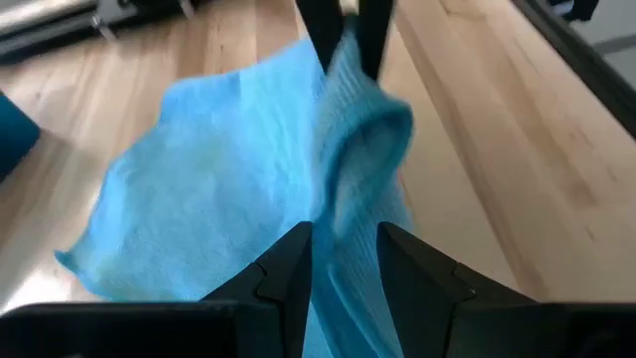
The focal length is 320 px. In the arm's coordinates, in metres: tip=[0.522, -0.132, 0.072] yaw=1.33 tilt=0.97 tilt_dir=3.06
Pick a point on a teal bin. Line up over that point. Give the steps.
Teal bin: at (18, 128)
Going straight down, the gripper lands at: (374, 297)
Gap right in the picture ≈ -0.323 m
Gap up in the picture ≈ 0.170 m
Picture right, in the arm's axes = (cos(yaw), sin(yaw)) = (cos(1.33), sin(1.33)) = (0.238, 0.971)
Picture up, in the arm's axes = (-sin(yaw), cos(yaw)) = (-0.971, 0.238)
Move = gap right · picture right + gap up · picture up = -0.323 · (0.238, 0.971) + 0.170 · (-0.971, 0.238) = (-0.242, -0.273) m
Target = tip + move = (0.522, -0.132) + (-0.242, -0.273) = (0.280, -0.405) m
Length of the move = √((-0.242)² + (-0.273)²) = 0.365 m
Lined up already (within 0.02 m)? 0.365 ≥ 0.02, so no
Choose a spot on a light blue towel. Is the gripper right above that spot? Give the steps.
Light blue towel: at (270, 150)
Going straight down, the gripper lands at: (374, 297)
Gap right in the picture ≈ -0.064 m
Gap up in the picture ≈ 0.105 m
Picture right, in the arm's axes = (cos(yaw), sin(yaw)) = (cos(1.33), sin(1.33)) = (0.238, 0.971)
Picture up, in the arm's axes = (-sin(yaw), cos(yaw)) = (-0.971, 0.238)
Move = gap right · picture right + gap up · picture up = -0.064 · (0.238, 0.971) + 0.105 · (-0.971, 0.238) = (-0.117, -0.037) m
Target = tip + move = (0.522, -0.132) + (-0.117, -0.037) = (0.405, -0.169) m
Length of the move = √((-0.117)² + (-0.037)²) = 0.123 m
Lined up (within 0.02 m)? 0.123 ≥ 0.02, so no
